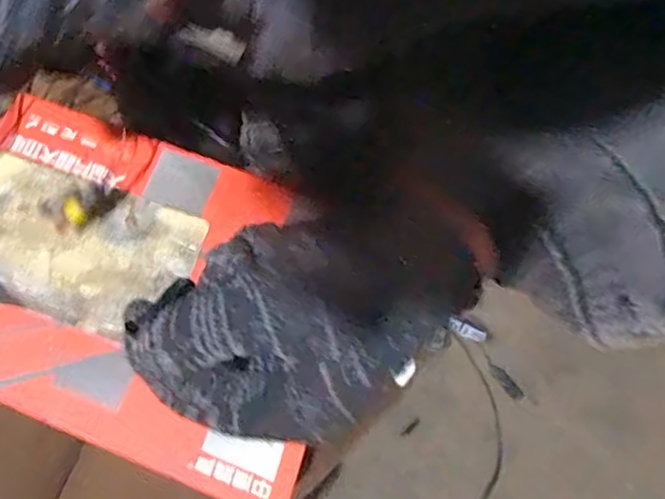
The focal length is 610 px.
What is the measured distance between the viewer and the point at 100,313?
28.9 centimetres

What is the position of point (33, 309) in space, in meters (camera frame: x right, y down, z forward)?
(-0.146, 0.030, 0.283)

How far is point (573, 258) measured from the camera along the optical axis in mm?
233

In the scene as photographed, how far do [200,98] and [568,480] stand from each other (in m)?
0.601

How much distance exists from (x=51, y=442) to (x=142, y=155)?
163 mm

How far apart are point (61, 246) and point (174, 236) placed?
58mm

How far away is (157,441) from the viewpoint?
0.279 m

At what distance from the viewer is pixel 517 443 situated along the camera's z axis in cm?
74.7

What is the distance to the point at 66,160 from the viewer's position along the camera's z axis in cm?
30.8

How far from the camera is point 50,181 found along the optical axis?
303 mm

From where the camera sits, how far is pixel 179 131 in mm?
367

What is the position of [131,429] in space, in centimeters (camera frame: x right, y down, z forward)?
(-9.3, 8.1, 27.8)

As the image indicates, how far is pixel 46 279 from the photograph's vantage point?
0.288m

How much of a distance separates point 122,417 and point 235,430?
0.270 ft

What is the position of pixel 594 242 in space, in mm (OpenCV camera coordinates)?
(85, -4, 230)

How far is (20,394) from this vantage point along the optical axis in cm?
26.9

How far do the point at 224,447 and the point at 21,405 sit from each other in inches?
3.70

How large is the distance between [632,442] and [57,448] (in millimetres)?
661
